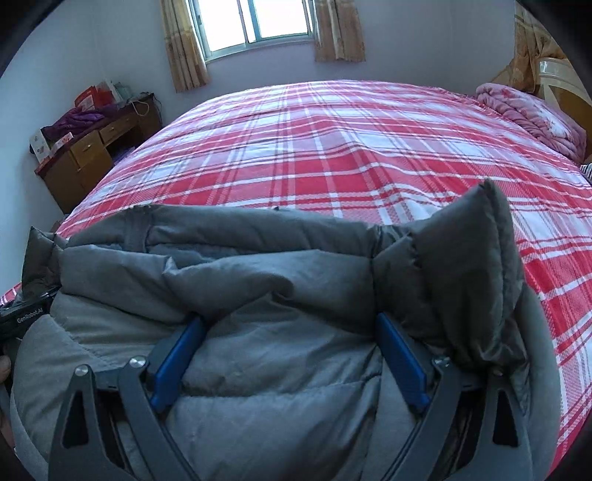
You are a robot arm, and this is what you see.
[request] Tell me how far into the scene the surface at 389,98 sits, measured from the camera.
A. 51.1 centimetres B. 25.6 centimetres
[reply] A.
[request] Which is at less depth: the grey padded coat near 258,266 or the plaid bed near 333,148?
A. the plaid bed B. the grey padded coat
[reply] B.
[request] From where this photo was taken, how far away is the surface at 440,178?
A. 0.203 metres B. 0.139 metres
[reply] A.
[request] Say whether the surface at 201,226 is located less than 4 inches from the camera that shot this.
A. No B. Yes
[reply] A.
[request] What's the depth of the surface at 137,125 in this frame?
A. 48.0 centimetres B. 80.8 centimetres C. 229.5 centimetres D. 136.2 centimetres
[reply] D.
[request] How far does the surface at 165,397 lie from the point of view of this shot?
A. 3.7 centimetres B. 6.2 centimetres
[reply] B.
